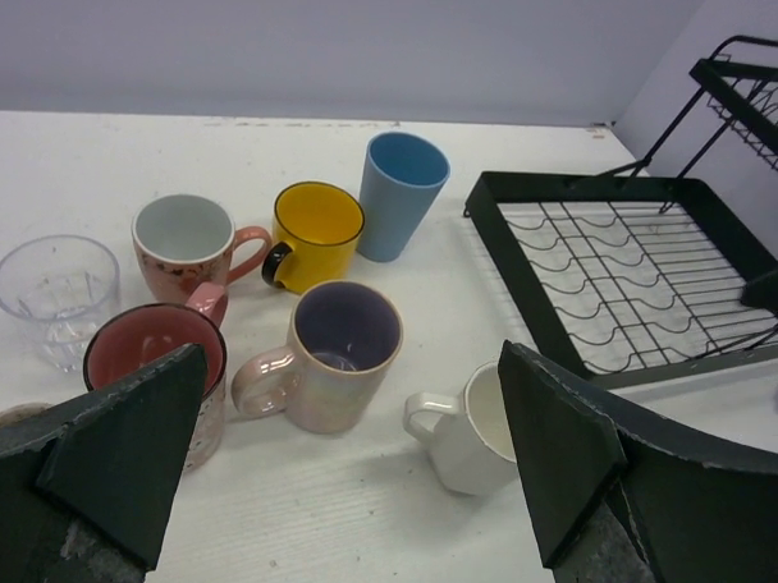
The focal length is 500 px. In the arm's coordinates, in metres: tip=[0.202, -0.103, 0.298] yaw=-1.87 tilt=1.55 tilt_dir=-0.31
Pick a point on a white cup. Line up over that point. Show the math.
White cup: pixel (468, 444)
Spot straight below the gripper: (271, 580)
Error right in the image: about 0.126 m
Error up in the image: about 0.076 m
Image right, in the arm's axes = (cos(yaw), sin(yaw)) = (cos(-1.87), sin(-1.87)) = (-0.295, -0.956)
Image up, in the arm's axes = (-sin(yaw), cos(yaw)) = (0.956, -0.295)
Move = error right * image right + error up * image up = 0.126 * (-0.295, -0.956) + 0.076 * (0.956, -0.295) = (0.035, -0.143) m
New position = tip + move = (0.202, -0.103) + (0.035, -0.143) = (0.237, -0.246) m
Length of the move = sqrt(0.035^2 + (-0.143)^2) = 0.147 m
Lined up to begin with (within 0.02 m)? 0.147 >= 0.02, so no
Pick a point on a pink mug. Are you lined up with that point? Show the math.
Pink mug: pixel (145, 333)
Spot straight below the gripper: (271, 580)
Error right in the image: about -0.109 m
Error up in the image: about 0.125 m
Image right, in the arm's axes = (cos(yaw), sin(yaw)) = (cos(-1.87), sin(-1.87)) = (-0.295, -0.956)
Image up, in the arm's axes = (-sin(yaw), cos(yaw)) = (0.956, -0.295)
Move = error right * image right + error up * image up = -0.109 * (-0.295, -0.956) + 0.125 * (0.956, -0.295) = (0.152, 0.067) m
New position = tip + move = (0.202, -0.103) + (0.152, 0.067) = (0.354, -0.036) m
Length of the move = sqrt(0.152^2 + 0.067^2) = 0.166 m
Lined up (within 0.02 m)? 0.166 >= 0.02, so no
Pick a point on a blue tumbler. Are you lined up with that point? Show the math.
Blue tumbler: pixel (407, 170)
Spot straight below the gripper: (271, 580)
Error right in the image: about 0.092 m
Error up in the image: about 0.381 m
Image right, in the arm's axes = (cos(yaw), sin(yaw)) = (cos(-1.87), sin(-1.87)) = (-0.295, -0.956)
Image up, in the arm's axes = (-sin(yaw), cos(yaw)) = (0.956, -0.295)
Move = error right * image right + error up * image up = 0.092 * (-0.295, -0.956) + 0.381 * (0.956, -0.295) = (0.337, -0.200) m
New position = tip + move = (0.202, -0.103) + (0.337, -0.200) = (0.539, -0.303) m
Length of the move = sqrt(0.337^2 + (-0.200)^2) = 0.392 m
Lined up (within 0.02 m)? 0.392 >= 0.02, so no
